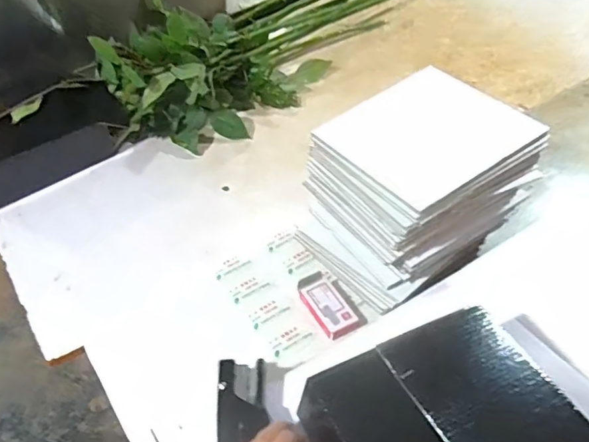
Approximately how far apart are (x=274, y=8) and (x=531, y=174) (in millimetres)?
664

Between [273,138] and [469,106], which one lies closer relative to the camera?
[469,106]

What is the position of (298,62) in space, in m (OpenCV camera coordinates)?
(0.002, -0.284, 0.990)

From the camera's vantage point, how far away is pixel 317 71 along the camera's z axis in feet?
3.235

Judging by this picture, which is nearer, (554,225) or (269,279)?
(269,279)

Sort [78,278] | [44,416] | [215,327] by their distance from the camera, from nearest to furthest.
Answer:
[215,327], [78,278], [44,416]

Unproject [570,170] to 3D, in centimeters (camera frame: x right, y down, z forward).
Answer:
(37.8, -6.7, 79.9)

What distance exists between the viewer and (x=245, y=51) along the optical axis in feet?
3.127

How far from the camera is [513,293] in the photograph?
61.2 cm

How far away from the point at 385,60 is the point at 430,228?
0.530 meters

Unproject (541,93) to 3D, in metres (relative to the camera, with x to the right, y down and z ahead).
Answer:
(0.392, -0.202, 0.936)

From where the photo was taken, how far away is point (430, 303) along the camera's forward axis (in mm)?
599

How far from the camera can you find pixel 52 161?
773 millimetres

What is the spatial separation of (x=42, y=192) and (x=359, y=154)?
1.648 ft

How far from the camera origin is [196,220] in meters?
0.739

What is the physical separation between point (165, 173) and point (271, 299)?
312 mm

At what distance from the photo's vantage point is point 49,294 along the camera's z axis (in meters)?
0.654

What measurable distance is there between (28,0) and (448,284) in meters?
0.872

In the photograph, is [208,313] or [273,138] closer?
[208,313]

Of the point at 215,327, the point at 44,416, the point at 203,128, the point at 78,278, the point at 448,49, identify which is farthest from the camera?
the point at 44,416

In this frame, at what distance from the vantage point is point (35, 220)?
75.1 centimetres

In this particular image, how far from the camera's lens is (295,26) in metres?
1.042

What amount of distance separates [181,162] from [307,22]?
1.335 feet
